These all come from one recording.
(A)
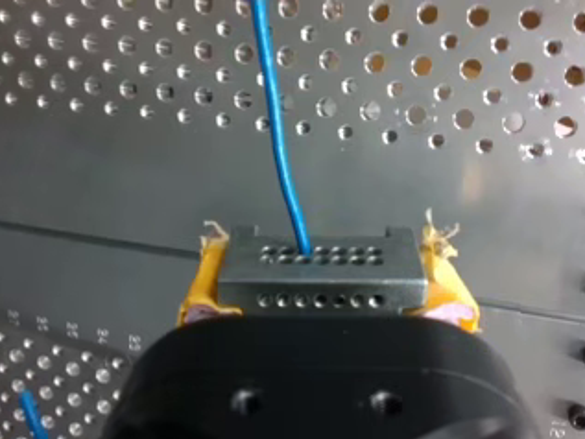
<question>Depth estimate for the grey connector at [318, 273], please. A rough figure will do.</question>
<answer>The grey connector at [318, 273] sits about 113 millimetres away.</answer>
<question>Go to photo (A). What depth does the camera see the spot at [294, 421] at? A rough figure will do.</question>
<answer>It's roughly 70 millimetres from the lens.</answer>
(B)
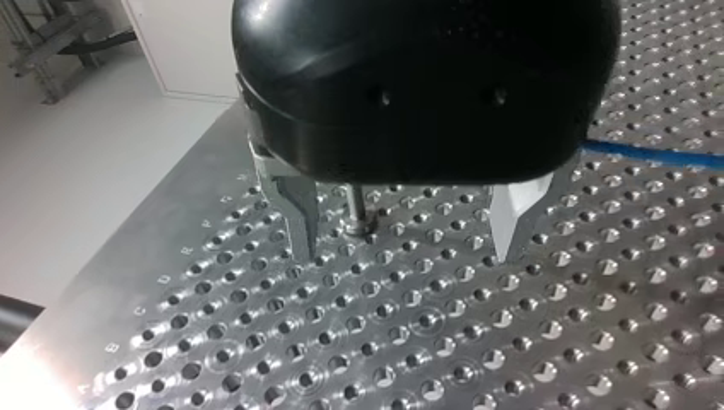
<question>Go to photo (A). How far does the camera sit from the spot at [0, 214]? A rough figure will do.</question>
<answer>About 323 millimetres from the camera.</answer>
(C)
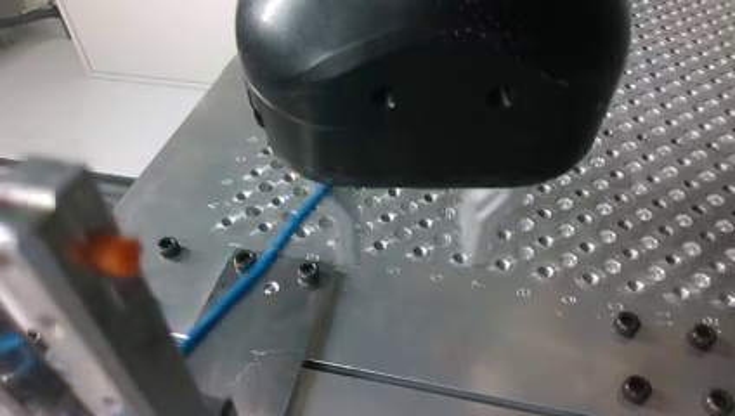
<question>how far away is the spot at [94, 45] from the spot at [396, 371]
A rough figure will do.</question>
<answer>Somewhere around 1699 millimetres.</answer>
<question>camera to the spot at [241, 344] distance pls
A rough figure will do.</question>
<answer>Its depth is about 218 millimetres.</answer>
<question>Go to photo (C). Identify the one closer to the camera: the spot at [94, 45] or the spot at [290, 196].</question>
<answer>I'd say the spot at [290, 196].</answer>
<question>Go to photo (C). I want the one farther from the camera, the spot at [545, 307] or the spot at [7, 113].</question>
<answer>The more distant is the spot at [7, 113].</answer>
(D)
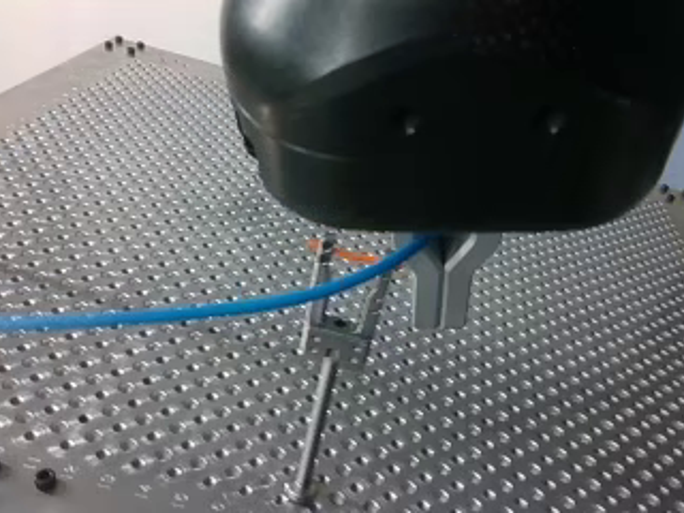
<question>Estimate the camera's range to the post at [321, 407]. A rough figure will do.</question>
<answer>The post at [321, 407] sits about 328 millimetres away.</answer>
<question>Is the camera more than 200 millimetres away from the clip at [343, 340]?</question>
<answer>Yes.</answer>
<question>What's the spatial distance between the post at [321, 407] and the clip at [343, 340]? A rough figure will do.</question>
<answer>Roughly 50 millimetres in a straight line.</answer>
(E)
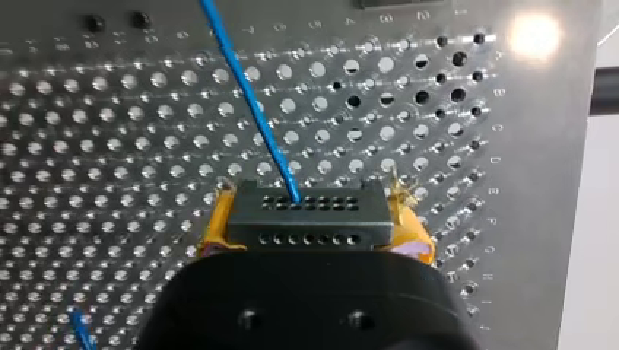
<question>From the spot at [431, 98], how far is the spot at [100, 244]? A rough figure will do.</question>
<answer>Close to 254 millimetres.</answer>
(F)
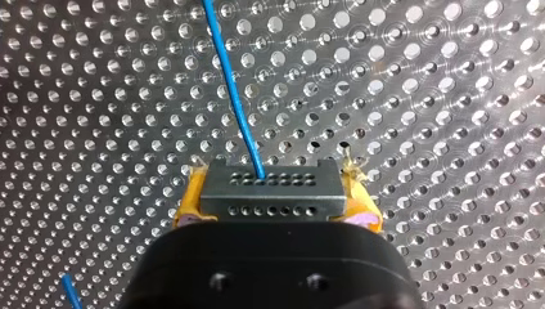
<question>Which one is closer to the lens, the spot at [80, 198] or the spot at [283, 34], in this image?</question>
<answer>Looks like the spot at [283, 34].</answer>
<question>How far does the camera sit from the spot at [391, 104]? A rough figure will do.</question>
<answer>Around 243 millimetres.</answer>
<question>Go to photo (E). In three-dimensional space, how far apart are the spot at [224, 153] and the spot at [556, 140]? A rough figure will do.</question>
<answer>~211 millimetres</answer>
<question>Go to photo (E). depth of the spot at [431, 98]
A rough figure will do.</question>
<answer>275 millimetres from the camera.</answer>
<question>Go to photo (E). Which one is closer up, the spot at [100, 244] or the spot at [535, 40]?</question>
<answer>The spot at [535, 40] is closer to the camera.</answer>
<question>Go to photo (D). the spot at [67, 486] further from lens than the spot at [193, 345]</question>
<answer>No.</answer>
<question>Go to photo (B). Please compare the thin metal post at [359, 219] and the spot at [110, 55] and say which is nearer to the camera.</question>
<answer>Looks like the thin metal post at [359, 219].</answer>
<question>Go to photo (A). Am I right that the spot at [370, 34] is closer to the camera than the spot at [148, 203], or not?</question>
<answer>Yes.</answer>
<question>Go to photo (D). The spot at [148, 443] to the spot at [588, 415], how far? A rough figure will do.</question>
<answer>My estimate is 304 millimetres.</answer>
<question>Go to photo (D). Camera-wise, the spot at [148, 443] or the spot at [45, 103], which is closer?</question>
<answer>That would be the spot at [148, 443].</answer>
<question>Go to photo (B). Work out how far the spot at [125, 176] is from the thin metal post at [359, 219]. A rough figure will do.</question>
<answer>Around 1367 millimetres, point to point.</answer>
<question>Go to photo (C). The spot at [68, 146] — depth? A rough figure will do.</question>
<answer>Its depth is about 1422 millimetres.</answer>
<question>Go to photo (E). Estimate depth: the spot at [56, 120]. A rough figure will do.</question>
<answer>I'd estimate 295 millimetres.</answer>
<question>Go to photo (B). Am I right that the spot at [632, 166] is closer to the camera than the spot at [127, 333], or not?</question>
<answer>No.</answer>
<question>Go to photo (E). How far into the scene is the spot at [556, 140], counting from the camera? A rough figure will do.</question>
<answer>276 millimetres from the camera.</answer>
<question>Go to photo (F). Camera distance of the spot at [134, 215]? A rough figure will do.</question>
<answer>About 333 millimetres from the camera.</answer>
